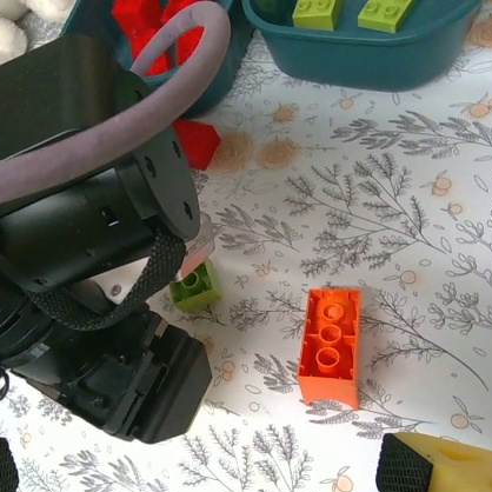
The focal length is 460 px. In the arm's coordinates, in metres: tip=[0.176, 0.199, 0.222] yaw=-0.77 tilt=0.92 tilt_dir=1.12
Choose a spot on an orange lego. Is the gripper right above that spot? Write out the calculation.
Orange lego: at (327, 365)
Spot straight below the gripper: (332, 472)
Gap right in the image: about 0.009 m
Gap up in the image: about 0.057 m
Image right, in the arm's axes = (cos(yaw), sin(yaw)) = (cos(-0.77), sin(-0.77)) = (0.718, -0.696)
Image up, in the arm's axes = (-sin(yaw), cos(yaw)) = (0.696, 0.718)
Move = gap right * image right + gap up * image up = 0.009 * (0.718, -0.696) + 0.057 * (0.696, 0.718) = (0.046, 0.035) m
Goal = tip + move = (0.176, 0.199) + (0.046, 0.035) = (0.222, 0.234) m
Length of the move = sqrt(0.046^2 + 0.035^2) = 0.058 m
Lined up (within 0.02 m)? 0.058 >= 0.02, so no
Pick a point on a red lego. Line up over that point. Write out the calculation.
Red lego: at (137, 17)
Spot straight below the gripper: (332, 472)
Gap right in the image: about -0.117 m
Gap up in the image: about 0.398 m
Image right, in the arm's axes = (cos(yaw), sin(yaw)) = (cos(-0.77), sin(-0.77)) = (0.718, -0.696)
Image up, in the arm's axes = (-sin(yaw), cos(yaw)) = (0.696, 0.718)
Move = gap right * image right + gap up * image up = -0.117 * (0.718, -0.696) + 0.398 * (0.696, 0.718) = (0.193, 0.367) m
Goal = tip + move = (0.176, 0.199) + (0.193, 0.367) = (0.369, 0.566) m
Length of the move = sqrt(0.193^2 + 0.367^2) = 0.415 m
Already lined up (within 0.02 m)? 0.415 >= 0.02, so no
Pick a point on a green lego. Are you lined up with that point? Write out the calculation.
Green lego: at (197, 291)
Spot straight below the gripper: (332, 472)
Gap right in the image: about -0.075 m
Gap up in the image: about 0.121 m
Image right, in the arm's axes = (cos(yaw), sin(yaw)) = (cos(-0.77), sin(-0.77)) = (0.718, -0.696)
Image up, in the arm's axes = (-sin(yaw), cos(yaw)) = (0.696, 0.718)
Move = gap right * image right + gap up * image up = -0.075 * (0.718, -0.696) + 0.121 * (0.696, 0.718) = (0.030, 0.139) m
Goal = tip + move = (0.176, 0.199) + (0.030, 0.139) = (0.206, 0.338) m
Length of the move = sqrt(0.030^2 + 0.139^2) = 0.142 m
Lined up (within 0.02 m)? 0.142 >= 0.02, so no
